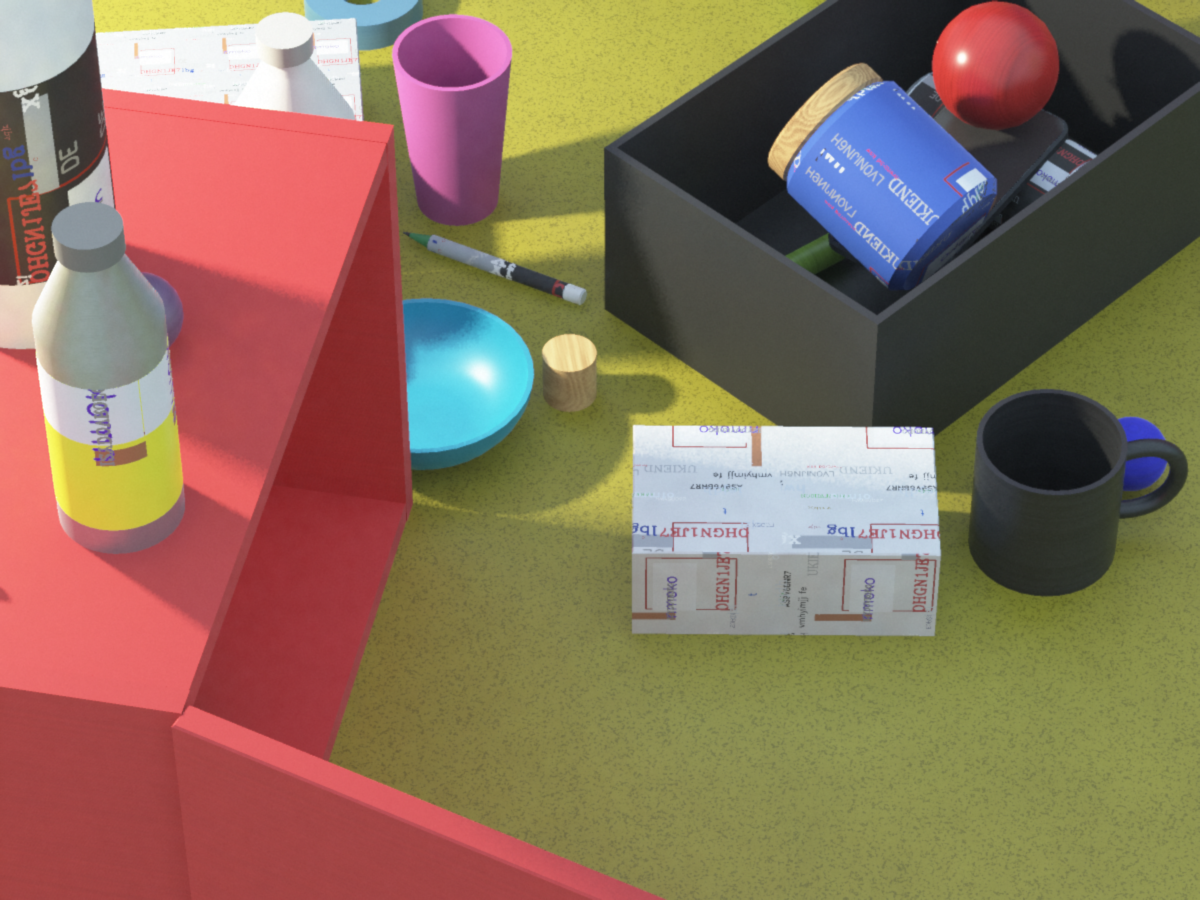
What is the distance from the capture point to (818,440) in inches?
85.86

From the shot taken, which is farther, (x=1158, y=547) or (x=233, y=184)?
(x=1158, y=547)

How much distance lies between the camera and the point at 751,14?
2.529m

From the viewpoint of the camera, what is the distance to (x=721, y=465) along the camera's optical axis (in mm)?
2168

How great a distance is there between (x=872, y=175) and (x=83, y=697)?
24.50 inches

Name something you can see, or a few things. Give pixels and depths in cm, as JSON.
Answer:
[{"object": "cylinder", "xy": [569, 372], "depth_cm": 226.4}, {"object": "cup", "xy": [454, 113], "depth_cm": 232.3}]

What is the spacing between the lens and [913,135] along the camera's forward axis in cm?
222.4

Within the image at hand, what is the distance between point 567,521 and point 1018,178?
0.326 metres

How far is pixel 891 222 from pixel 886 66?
232 millimetres

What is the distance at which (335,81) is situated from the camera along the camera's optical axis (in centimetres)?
239.5

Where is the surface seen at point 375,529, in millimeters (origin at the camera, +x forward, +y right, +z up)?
(2204, -119, -42)

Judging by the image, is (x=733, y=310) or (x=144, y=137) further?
(x=733, y=310)

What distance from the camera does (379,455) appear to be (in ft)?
7.201

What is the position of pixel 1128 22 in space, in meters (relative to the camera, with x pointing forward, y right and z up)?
(2.353, 0.299, 0.242)

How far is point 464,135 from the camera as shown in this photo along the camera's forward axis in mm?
2338

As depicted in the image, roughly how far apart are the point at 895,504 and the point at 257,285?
378 mm

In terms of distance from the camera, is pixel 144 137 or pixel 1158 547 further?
pixel 1158 547

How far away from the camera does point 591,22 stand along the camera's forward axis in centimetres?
252.5
